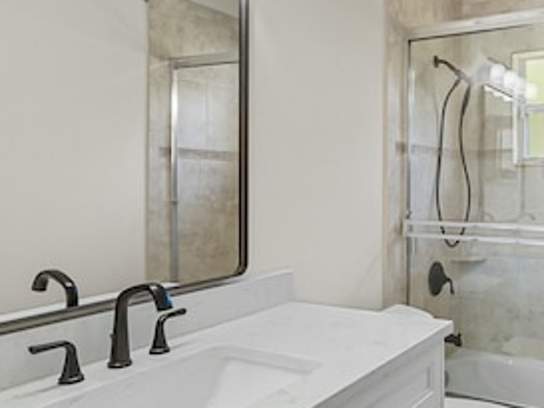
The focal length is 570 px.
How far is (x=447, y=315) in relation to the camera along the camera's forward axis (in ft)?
8.43

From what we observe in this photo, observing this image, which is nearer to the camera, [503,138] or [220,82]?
[220,82]

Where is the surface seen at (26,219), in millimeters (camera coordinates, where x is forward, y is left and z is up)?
(1233, 460, -26)

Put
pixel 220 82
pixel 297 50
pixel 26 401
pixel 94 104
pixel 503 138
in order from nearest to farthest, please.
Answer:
pixel 26 401
pixel 94 104
pixel 220 82
pixel 297 50
pixel 503 138

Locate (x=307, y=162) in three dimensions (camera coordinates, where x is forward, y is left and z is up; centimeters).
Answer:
(194, -13, 15)

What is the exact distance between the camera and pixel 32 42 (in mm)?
1230

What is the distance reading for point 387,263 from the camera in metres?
2.38

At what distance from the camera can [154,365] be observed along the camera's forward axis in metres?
1.26

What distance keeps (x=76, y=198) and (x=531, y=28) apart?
6.36ft

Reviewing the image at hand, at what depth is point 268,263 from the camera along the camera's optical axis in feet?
5.85

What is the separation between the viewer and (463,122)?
8.23 feet

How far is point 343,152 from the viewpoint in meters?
2.12

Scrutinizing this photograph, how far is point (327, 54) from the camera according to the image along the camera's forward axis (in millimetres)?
2025

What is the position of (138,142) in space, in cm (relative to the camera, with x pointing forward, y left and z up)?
(142, 30, 15)

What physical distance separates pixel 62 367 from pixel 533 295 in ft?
6.31

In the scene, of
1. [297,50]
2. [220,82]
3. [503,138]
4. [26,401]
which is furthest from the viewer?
[503,138]

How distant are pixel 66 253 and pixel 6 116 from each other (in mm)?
299

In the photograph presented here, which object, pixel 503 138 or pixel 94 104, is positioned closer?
pixel 94 104

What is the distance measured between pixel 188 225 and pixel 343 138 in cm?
83

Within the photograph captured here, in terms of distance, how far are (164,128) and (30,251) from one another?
1.37ft

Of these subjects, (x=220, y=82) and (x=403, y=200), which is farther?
(x=403, y=200)

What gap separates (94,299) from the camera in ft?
4.39

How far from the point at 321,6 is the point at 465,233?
1216 mm
